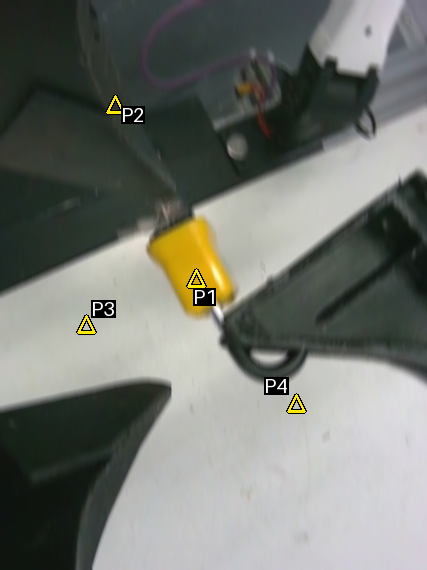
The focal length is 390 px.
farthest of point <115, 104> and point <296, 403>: point <296, 403>
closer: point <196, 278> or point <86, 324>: point <196, 278>
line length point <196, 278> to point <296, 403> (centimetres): 39.8
